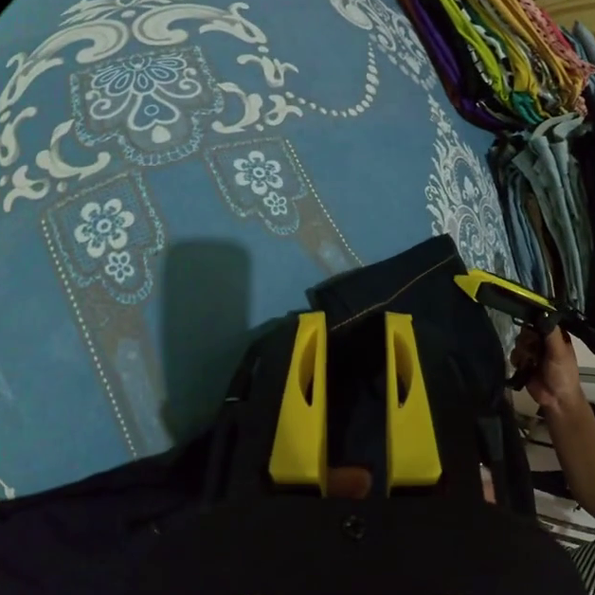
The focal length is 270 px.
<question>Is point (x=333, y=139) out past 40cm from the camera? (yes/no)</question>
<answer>no</answer>
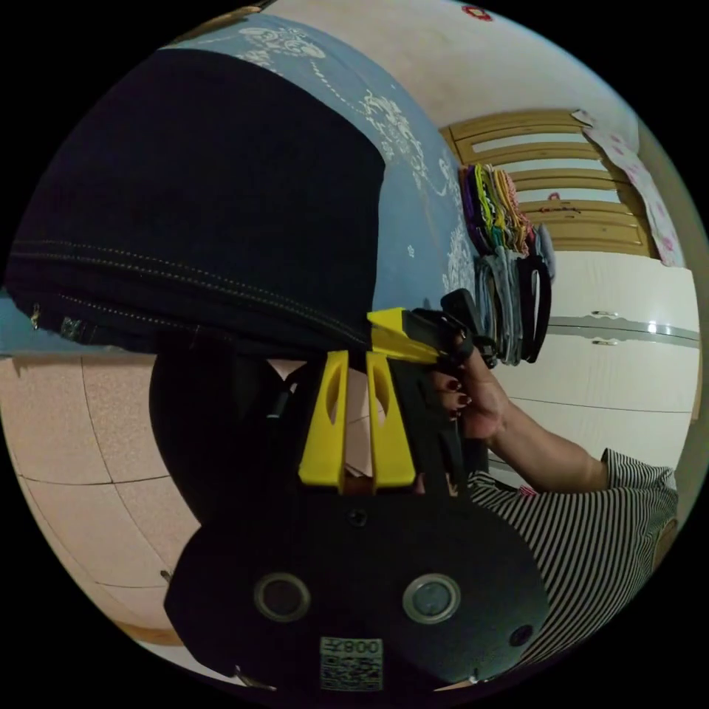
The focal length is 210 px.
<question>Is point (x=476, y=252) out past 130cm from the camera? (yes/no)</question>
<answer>no</answer>
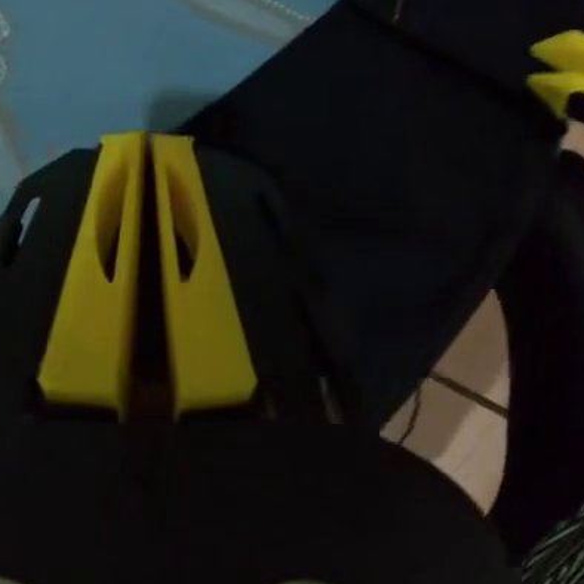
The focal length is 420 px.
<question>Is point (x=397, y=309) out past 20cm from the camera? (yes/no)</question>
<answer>yes</answer>
